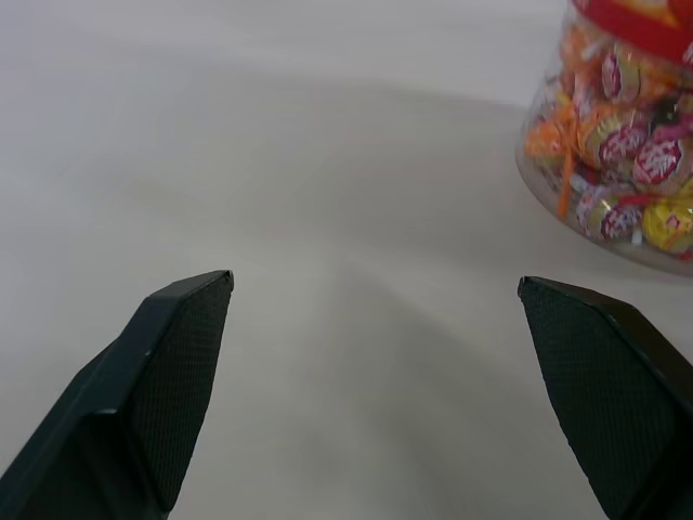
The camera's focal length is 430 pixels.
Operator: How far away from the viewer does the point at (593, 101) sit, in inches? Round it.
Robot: 6 inches
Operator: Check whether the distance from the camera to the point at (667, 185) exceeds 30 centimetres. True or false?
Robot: False
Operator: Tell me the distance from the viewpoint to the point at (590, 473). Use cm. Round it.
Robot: 7 centimetres
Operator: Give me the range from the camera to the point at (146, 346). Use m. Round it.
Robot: 0.06 metres
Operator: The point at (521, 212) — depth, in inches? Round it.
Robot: 8 inches
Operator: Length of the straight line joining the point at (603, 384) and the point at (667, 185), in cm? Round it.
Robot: 13 centimetres
